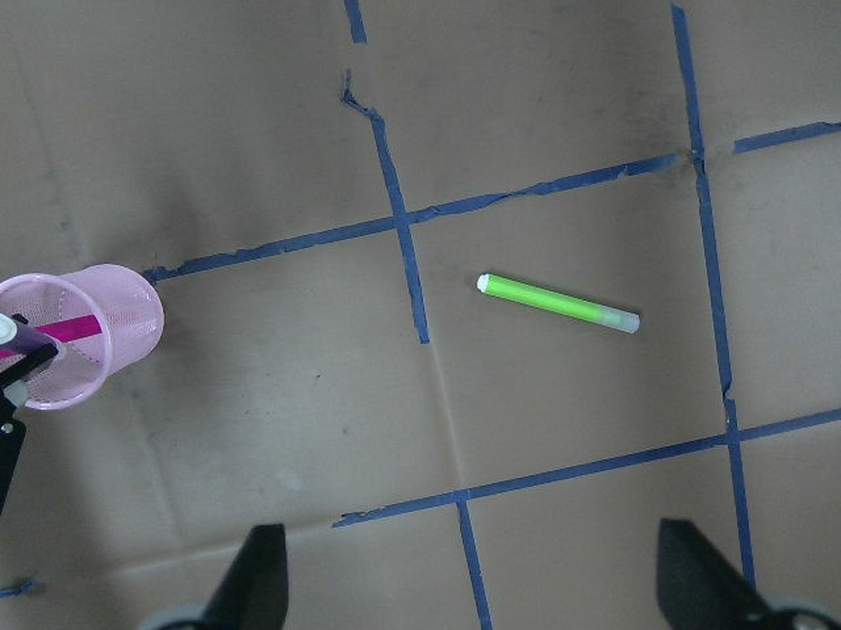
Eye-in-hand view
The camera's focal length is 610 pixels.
Prompt: The distance from the gripper fingertips to the green pen at (492, 285) is what (centimeters)?
Response: 33.1 centimeters

